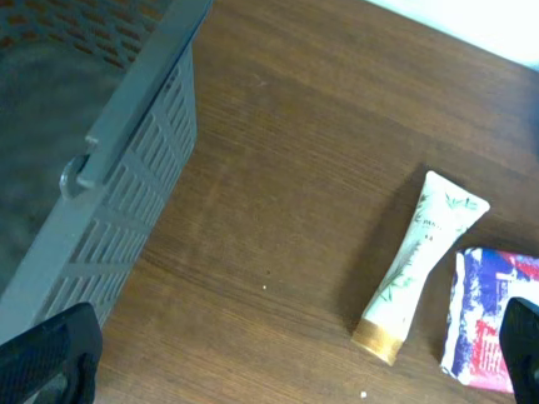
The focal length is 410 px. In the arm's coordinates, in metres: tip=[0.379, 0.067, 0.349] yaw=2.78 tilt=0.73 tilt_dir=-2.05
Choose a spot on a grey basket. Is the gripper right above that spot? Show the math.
Grey basket: pixel (50, 123)
Going straight down, the gripper lands at: (266, 297)
Gap right in the image ≈ -0.234 m
Gap up in the image ≈ 0.174 m
Image right, in the arm's axes = (cos(yaw), sin(yaw)) = (cos(2.78), sin(2.78)) = (-0.935, 0.354)
Image up, in the arm's axes = (-sin(yaw), cos(yaw)) = (-0.354, -0.935)
Move = gap right × image right + gap up × image up = -0.234 × (-0.935, 0.354) + 0.174 × (-0.354, -0.935) = (0.157, -0.246) m
Target = tip + move = (0.379, 0.067) + (0.157, -0.246) = (0.536, -0.179) m
Length of the move = √(0.157² + (-0.246)²) = 0.292 m
Lined up (within 0.02 m)? 0.292 ≥ 0.02, so no
